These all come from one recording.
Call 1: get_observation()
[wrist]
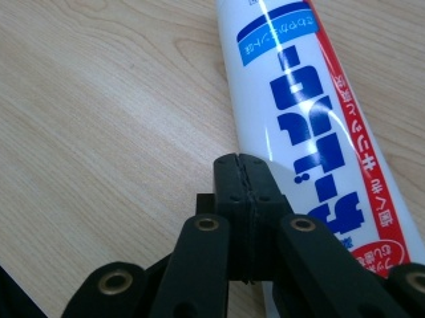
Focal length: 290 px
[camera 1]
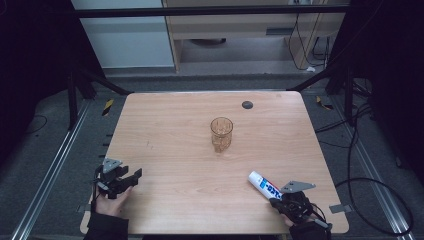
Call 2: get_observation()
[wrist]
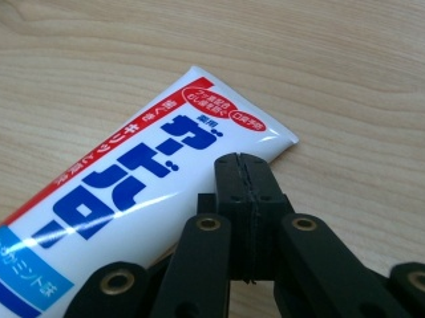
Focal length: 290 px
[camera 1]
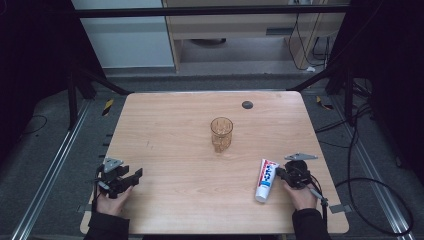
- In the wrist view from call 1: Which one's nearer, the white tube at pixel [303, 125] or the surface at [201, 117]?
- the white tube at pixel [303, 125]
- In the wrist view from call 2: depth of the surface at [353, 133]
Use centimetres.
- about 12.4 cm
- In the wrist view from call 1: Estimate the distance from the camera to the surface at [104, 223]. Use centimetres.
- about 12.5 cm
